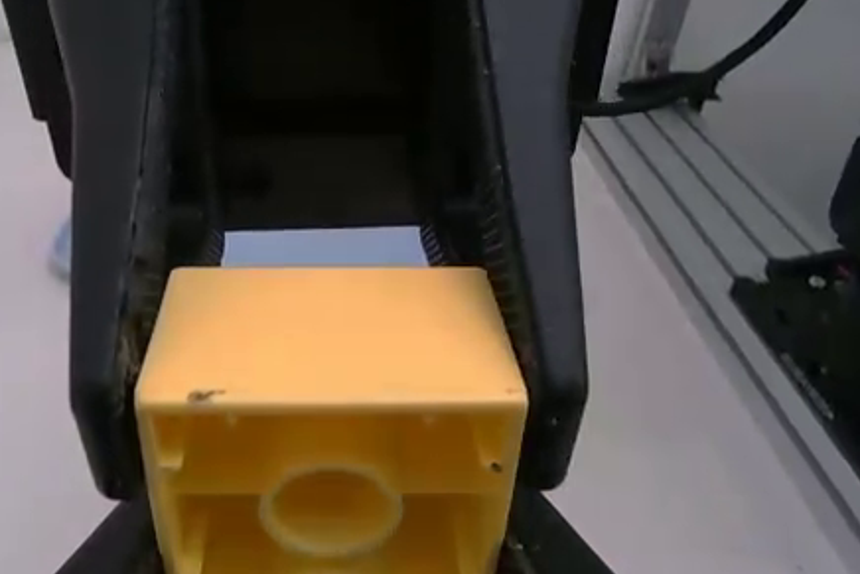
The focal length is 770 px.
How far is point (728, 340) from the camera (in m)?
0.526
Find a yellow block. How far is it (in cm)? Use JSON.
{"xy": [332, 336], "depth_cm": 6.8}
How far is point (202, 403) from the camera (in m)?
0.061
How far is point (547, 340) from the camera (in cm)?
6.5
